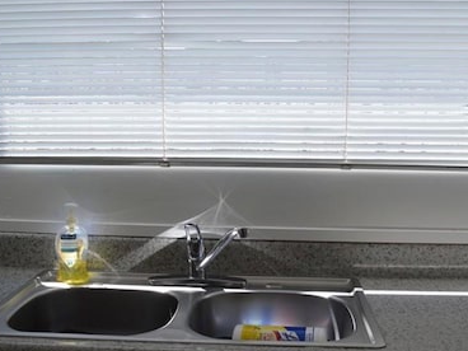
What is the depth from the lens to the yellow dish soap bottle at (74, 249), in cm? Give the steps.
Edges: (69, 203), (72, 284)
True size across the view ≈ 24.0 cm
Apparent size = sqrt((72 - 69)^2 + (284 - 203)^2) = 81 px
Focal length ≈ 620 px
Depth = focal length * true size / apparent size = 620 * 24.0 / 81 = 183.7 cm
